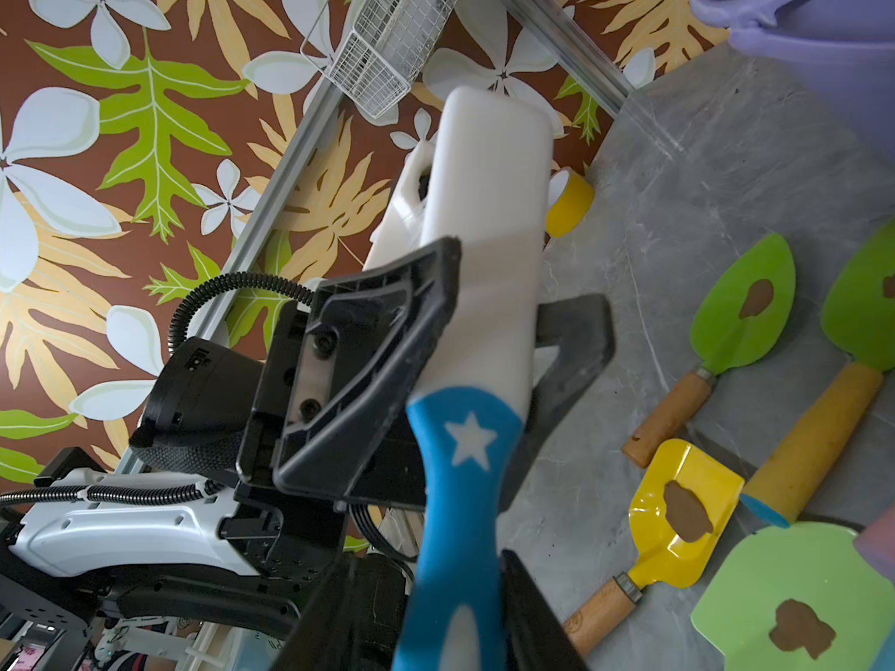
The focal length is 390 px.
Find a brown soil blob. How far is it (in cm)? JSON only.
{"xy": [799, 632], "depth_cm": 21.4}
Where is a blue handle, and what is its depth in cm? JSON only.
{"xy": [449, 661], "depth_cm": 6.5}
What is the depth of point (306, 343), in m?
0.14
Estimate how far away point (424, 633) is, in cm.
6.8
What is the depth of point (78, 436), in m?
0.57
